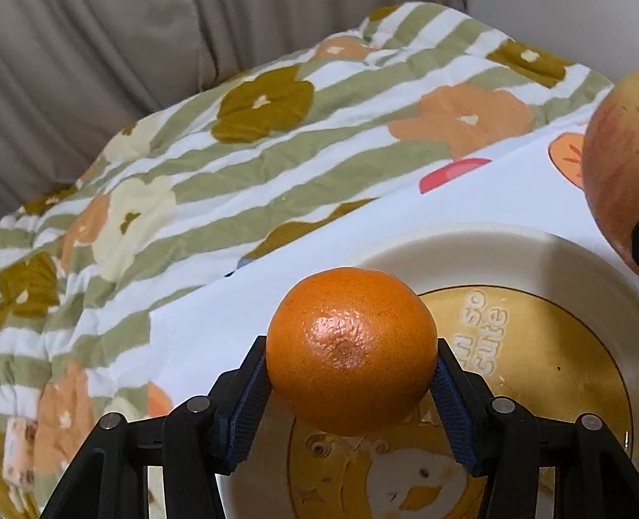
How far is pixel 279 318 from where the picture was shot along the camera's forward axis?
0.323 feet

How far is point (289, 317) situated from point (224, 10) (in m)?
1.10

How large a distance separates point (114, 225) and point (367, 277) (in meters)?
0.71

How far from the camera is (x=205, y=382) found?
6.44 inches

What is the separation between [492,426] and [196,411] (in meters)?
0.08

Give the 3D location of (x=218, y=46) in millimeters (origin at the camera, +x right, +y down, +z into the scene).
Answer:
(-338, -670, 809)

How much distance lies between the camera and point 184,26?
0.66 m

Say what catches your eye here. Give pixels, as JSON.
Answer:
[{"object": "reddish blush", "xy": [611, 174]}]

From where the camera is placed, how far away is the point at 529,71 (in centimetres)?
55.0

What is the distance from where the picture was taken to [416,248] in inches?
5.34

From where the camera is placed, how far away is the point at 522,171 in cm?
18.3

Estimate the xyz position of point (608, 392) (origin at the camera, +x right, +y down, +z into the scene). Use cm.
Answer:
(12.9, 6.1, 8.9)

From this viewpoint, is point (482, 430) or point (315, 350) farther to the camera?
point (315, 350)

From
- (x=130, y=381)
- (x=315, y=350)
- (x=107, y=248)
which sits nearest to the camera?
(x=315, y=350)

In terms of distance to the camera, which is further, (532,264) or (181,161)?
(181,161)

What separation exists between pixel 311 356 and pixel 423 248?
76mm

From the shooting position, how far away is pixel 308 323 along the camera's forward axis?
0.09 meters

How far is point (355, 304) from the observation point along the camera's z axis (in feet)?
0.30
